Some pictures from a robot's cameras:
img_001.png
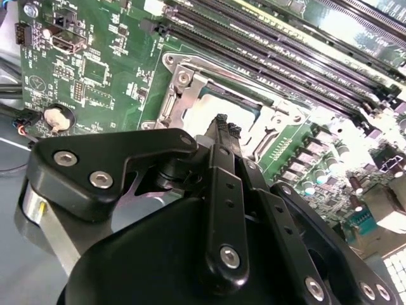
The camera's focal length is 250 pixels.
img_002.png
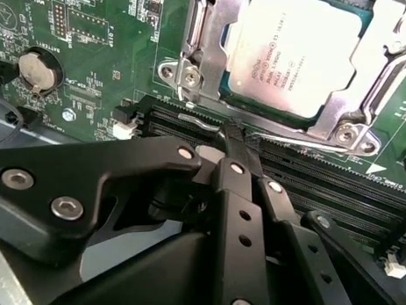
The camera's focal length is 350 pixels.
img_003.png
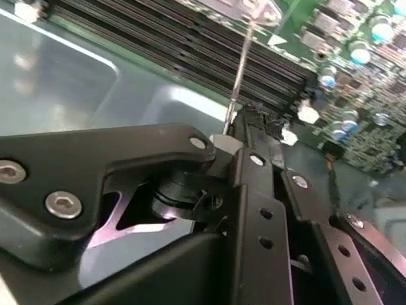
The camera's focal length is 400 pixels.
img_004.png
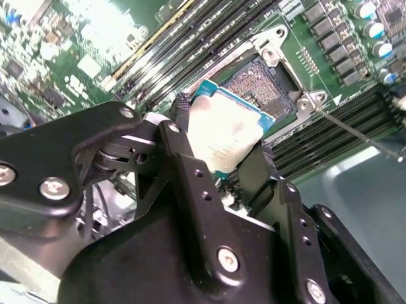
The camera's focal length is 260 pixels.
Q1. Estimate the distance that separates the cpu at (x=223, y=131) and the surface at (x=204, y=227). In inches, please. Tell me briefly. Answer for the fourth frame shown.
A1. Approximately 3.3 inches.

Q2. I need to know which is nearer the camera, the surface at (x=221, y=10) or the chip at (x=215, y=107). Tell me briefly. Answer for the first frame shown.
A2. Closer: the surface at (x=221, y=10)

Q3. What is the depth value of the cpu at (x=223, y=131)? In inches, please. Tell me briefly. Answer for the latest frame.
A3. It's roughly 5.7 inches from the lens.

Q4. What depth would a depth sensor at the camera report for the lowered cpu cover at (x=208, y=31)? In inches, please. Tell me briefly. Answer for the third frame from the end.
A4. Depth: 5.3 inches.

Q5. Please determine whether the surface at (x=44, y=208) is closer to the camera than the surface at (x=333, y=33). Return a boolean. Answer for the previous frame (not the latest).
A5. true

